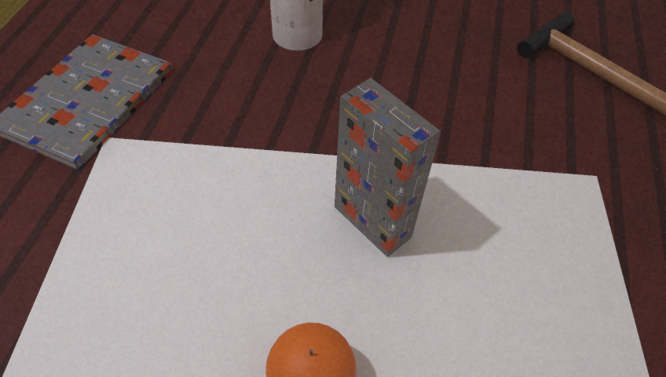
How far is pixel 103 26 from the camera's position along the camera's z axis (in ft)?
2.76

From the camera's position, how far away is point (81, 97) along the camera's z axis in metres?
0.73

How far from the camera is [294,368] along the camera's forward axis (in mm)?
466

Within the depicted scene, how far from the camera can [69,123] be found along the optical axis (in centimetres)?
70.2

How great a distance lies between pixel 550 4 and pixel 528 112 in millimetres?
265

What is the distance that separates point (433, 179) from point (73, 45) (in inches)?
22.03

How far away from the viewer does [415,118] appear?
493mm

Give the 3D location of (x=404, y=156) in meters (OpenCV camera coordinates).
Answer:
(0.062, -0.028, 0.479)

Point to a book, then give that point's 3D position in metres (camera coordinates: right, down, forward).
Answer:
(82, 100), at (-0.330, -0.115, 0.726)

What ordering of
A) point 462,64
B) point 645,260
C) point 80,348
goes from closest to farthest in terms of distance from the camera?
point 80,348, point 645,260, point 462,64

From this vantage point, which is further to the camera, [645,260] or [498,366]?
[645,260]

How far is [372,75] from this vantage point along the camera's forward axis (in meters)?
0.79

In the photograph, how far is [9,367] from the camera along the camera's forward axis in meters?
0.53

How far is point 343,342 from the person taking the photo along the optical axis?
1.613ft

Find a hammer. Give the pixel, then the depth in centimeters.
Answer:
[590,60], 79.5 centimeters

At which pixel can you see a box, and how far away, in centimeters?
(382, 164), 51.6 centimeters

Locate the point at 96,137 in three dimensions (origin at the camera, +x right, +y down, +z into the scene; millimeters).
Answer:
(-296, -63, 689)

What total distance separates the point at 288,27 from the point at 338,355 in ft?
1.62

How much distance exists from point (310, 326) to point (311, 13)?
1.526 ft

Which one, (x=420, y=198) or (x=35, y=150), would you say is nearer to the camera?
(x=420, y=198)
